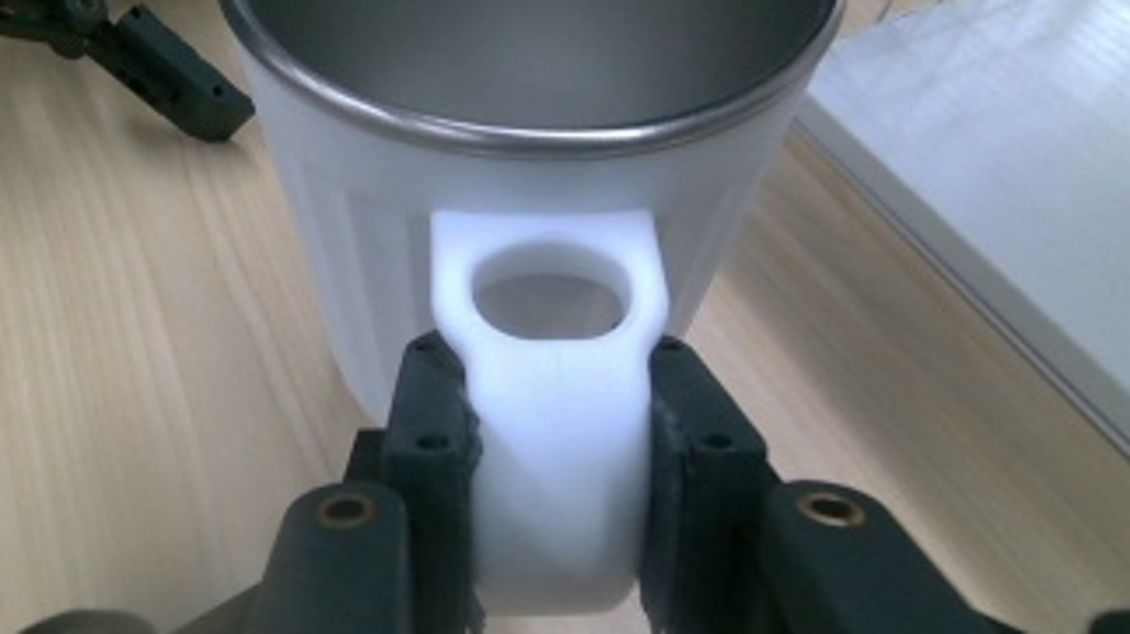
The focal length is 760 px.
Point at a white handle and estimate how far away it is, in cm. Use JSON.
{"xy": [558, 432], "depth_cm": 7.5}
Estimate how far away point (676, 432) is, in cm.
7.5
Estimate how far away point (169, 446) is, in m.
0.177
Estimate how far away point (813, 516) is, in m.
0.068
